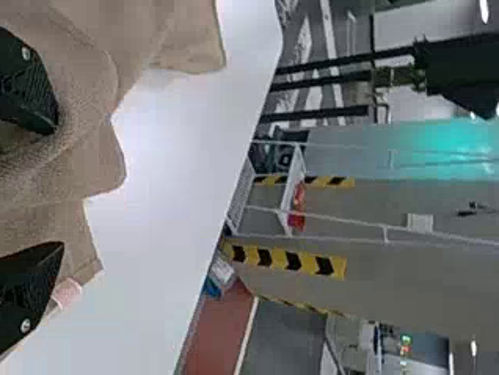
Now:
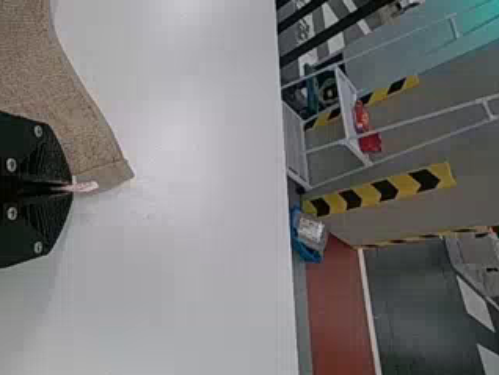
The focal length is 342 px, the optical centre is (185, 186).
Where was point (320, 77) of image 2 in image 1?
[283, 145]
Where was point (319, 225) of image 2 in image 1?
[230, 269]
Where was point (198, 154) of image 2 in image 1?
[153, 258]
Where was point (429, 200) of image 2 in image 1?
[320, 282]
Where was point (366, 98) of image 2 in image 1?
[310, 179]
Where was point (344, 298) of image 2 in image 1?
[226, 336]
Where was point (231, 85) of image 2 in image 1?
[194, 204]
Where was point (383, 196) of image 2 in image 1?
[289, 266]
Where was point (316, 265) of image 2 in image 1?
[215, 302]
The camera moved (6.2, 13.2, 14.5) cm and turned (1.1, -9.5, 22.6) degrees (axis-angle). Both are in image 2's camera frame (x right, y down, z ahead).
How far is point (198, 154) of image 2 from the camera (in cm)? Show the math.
In image 1: (153, 258)
Lens distortion: small
Without the rotation = (153, 258) rotated by (-1.1, 9.5, -22.6) degrees = (240, 261)
Disparity in y = 261 - 154 = 107 px
Pixels from centre = 261 - 186 = 75 px
Depth = (focal length * move down - pixels from centre * move ahead) / disparity = (342 * 13.2 - 75 * 14.5) / 107 = (4514.4 - 1087.5) / 107 = 3426.9 / 107 = 32.0 cm
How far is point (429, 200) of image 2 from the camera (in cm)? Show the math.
In image 1: (320, 282)
Lens distortion: small
Without the rotation = (320, 282) rotated by (-1.1, 9.5, -22.6) degrees = (422, 221)
Disparity in y = 221 - 200 = 21 px
Pixels from centre = 221 - 186 = 35 px
Depth = (focal length * move down - pixels from centre * move ahead) / disparity = (342 * 13.2 - 35 * 14.5) / 21 = (4514.4 - 507.5) / 21 = 4006.9 / 21 = 190.8 cm
